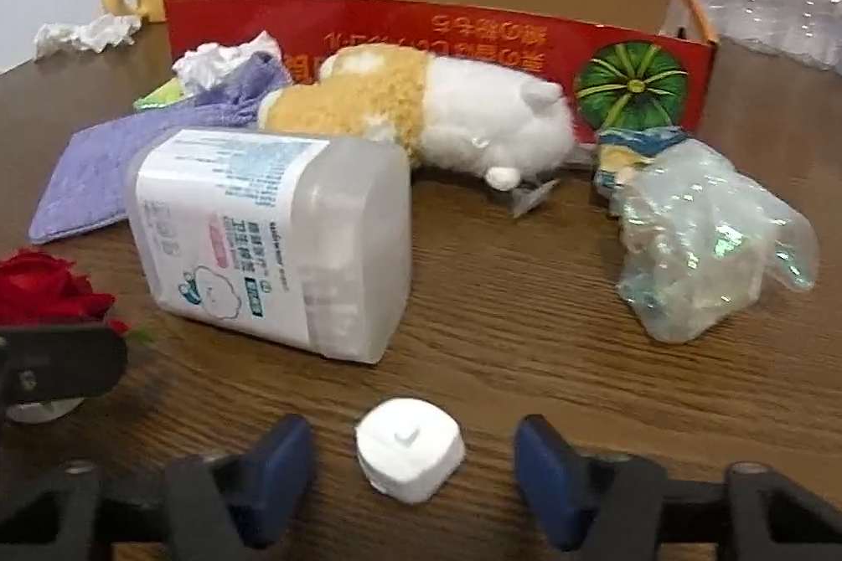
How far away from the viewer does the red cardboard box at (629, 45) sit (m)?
Depth: 0.282 metres.
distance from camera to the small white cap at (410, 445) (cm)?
Somewhere near 16.5 centimetres.
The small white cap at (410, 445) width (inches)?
Maybe 1.1 inches.
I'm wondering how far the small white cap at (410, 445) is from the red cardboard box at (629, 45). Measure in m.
roughly 0.227 metres
